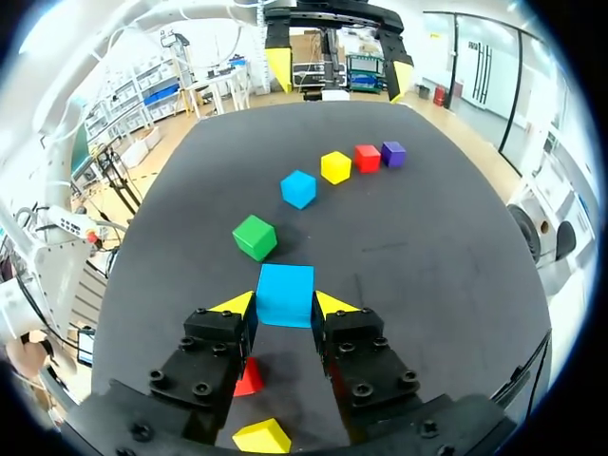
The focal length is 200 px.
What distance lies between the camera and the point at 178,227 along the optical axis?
24.4 centimetres

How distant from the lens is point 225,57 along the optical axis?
276.9cm

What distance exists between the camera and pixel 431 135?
1.178 feet

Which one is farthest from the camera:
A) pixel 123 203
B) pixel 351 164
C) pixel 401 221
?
pixel 123 203

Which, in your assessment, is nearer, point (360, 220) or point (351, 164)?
point (360, 220)

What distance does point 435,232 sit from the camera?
0.659ft

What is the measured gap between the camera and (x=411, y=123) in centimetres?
39.6

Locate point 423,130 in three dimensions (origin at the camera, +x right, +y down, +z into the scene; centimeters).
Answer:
(32.1, -22.0, 37.4)

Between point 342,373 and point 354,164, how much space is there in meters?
0.294

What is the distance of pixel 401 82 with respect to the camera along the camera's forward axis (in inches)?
4.53

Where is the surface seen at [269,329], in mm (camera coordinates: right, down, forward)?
(-19, 94, 157)

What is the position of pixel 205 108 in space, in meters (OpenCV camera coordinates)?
(-1.667, -2.196, 3.219)

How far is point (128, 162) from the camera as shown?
2.061 metres

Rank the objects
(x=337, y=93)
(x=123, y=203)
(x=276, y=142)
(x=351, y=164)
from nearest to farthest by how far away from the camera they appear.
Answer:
1. (x=351, y=164)
2. (x=276, y=142)
3. (x=123, y=203)
4. (x=337, y=93)

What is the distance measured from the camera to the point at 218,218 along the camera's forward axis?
0.247 meters

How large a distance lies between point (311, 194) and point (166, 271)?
0.200 meters

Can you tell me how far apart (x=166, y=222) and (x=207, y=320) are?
0.794ft

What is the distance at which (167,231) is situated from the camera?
242 mm

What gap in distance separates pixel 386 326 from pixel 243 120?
51.3 centimetres

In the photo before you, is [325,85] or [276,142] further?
[325,85]

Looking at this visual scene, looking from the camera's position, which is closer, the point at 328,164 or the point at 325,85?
the point at 328,164

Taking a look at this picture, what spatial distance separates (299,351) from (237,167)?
280 millimetres

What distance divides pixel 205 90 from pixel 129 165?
1.991 m
